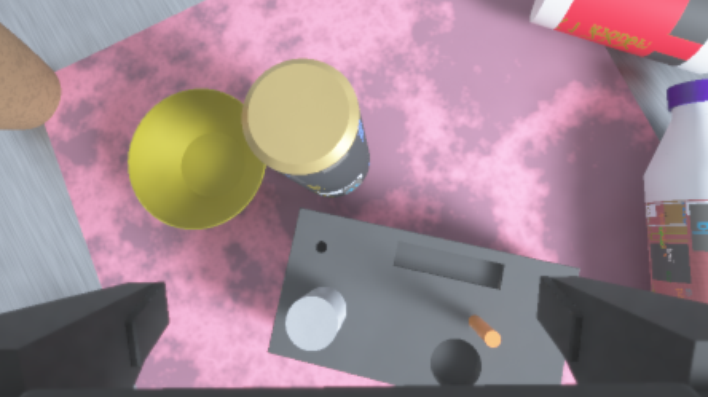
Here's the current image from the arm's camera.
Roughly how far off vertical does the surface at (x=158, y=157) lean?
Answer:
41°
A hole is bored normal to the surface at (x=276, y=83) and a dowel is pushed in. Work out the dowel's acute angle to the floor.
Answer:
90°
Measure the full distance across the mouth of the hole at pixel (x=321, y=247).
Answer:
0.7 cm
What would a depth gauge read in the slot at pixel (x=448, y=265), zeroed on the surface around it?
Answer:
0.6 cm
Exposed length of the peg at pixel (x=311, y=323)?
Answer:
4.5 cm
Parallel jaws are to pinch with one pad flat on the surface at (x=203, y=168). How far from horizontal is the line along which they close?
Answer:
90°
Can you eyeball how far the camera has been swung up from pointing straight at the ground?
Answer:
6°
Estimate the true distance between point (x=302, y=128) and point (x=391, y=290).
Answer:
11.3 cm
